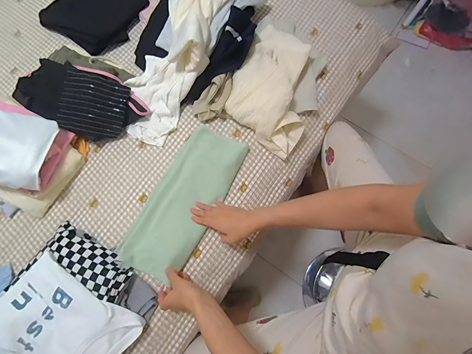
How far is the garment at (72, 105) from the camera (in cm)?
71.4
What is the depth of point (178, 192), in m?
0.64
